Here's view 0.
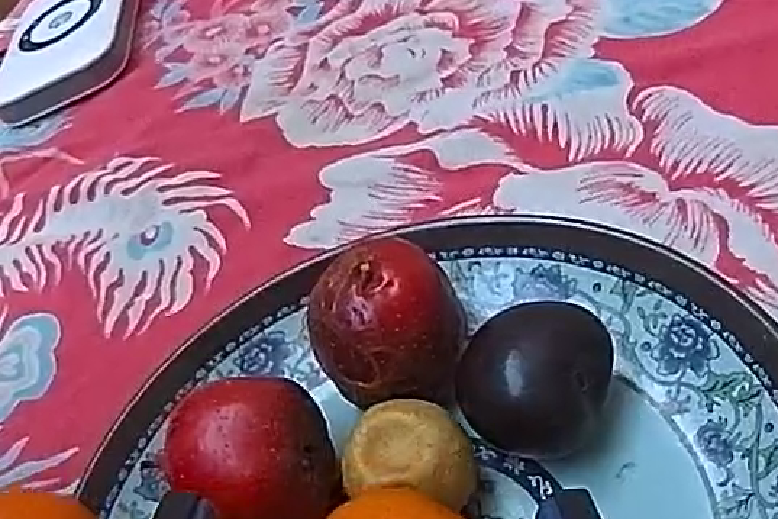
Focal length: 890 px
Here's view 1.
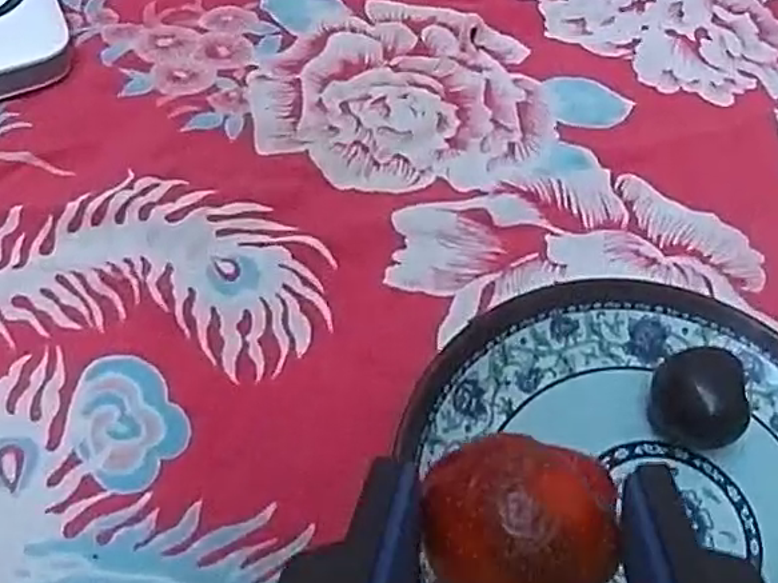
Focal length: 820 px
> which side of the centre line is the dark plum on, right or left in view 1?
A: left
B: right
B
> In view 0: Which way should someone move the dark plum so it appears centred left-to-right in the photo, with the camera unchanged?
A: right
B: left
B
